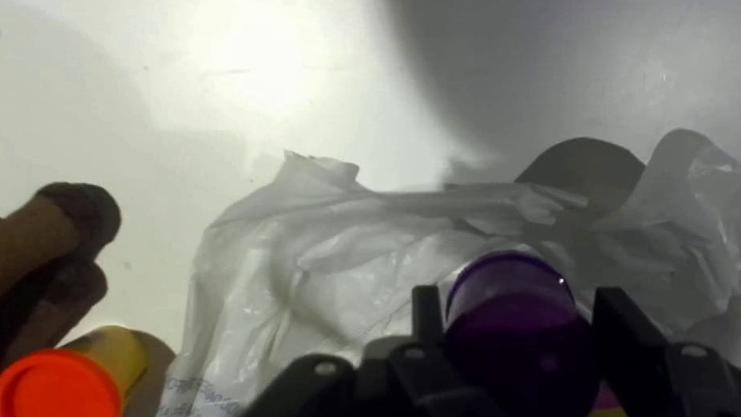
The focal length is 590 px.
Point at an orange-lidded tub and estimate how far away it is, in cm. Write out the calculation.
Location: (63, 407)
Edge pixels: (19, 359), (122, 416)
Span in pixels = sqrt((122 - 19)**2 + (416 - 359)**2) = 118 px
Actual span ~ 4.7 cm
Depth = focal length * actual span / span in pixels = 590 * 4.7 / 118 = 23.5 cm
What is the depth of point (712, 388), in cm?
10.8
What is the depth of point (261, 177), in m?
0.283
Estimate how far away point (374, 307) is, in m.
0.257
